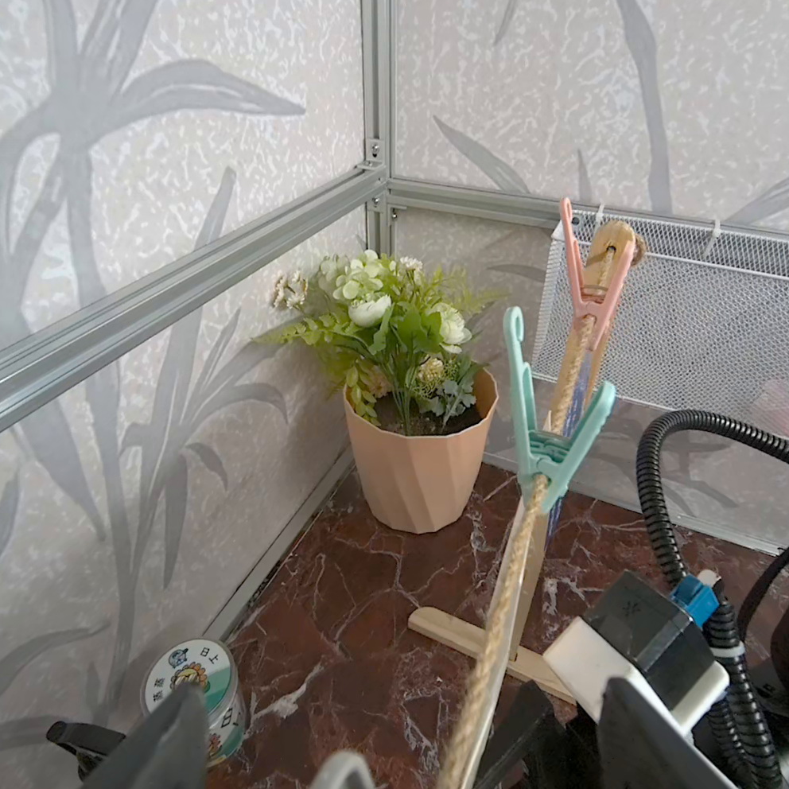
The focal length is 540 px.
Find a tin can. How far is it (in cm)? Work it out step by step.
Pixel: (197, 665)
Edge pixels: (162, 657), (244, 731)
Size in the image = √((244 − 162)² + (731 − 657)²) = 110 px
Physical size ≈ 10.5 cm
Distance from the camera = focal length × physical size ÷ size in the image = 540 × 10.5 ÷ 110 = 51.5 cm
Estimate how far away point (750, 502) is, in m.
0.792
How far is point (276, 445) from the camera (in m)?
0.710
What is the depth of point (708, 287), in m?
0.645
